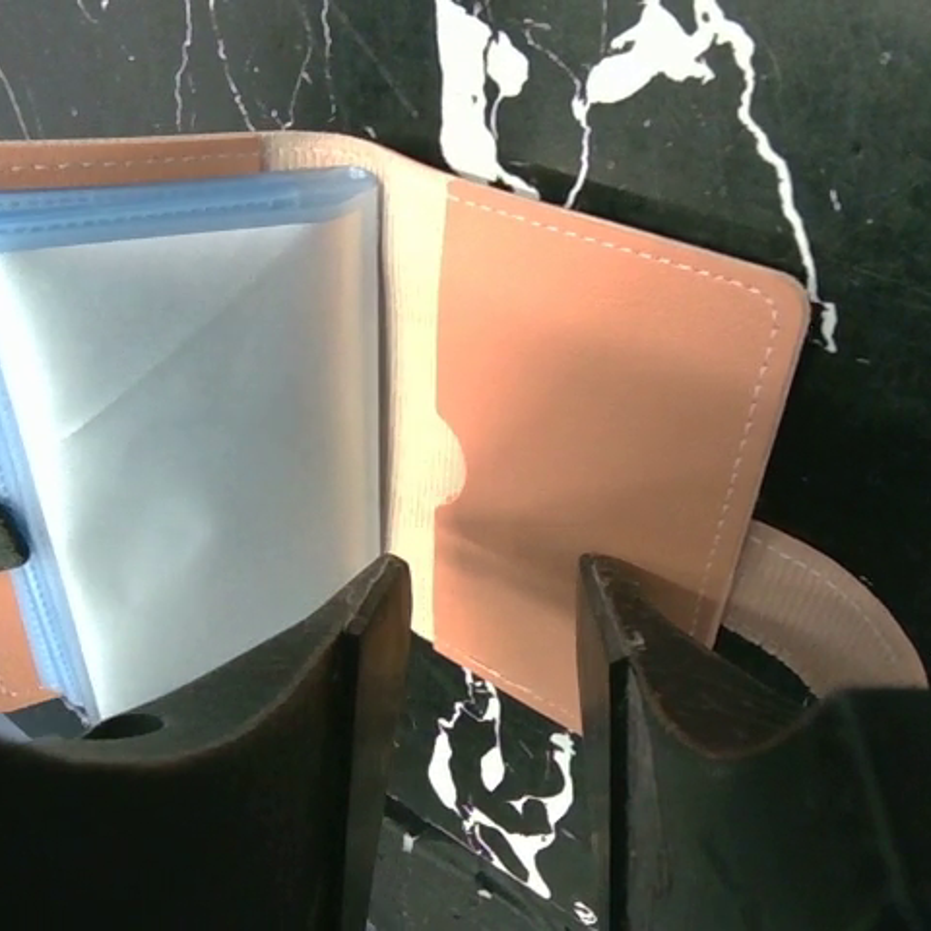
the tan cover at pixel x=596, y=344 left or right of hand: right
